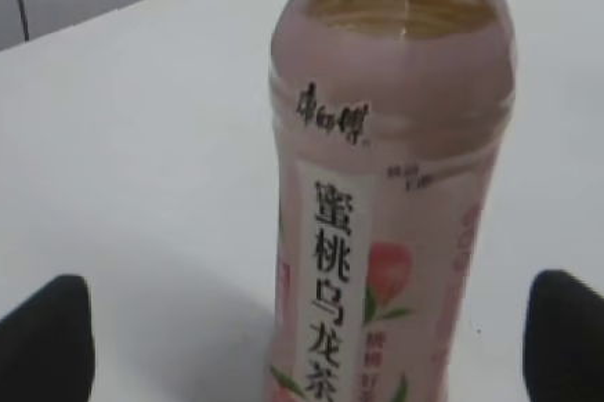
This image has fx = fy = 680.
Does the bottle @ [390, 201] sit on the left-hand side of the gripper in this picture?
1. Yes 2. No
2.

How far must the end effector move forward until its tips are level with the bottle @ [390, 201]?
1. 7.9 centimeters 2. 5.1 centimeters
2.

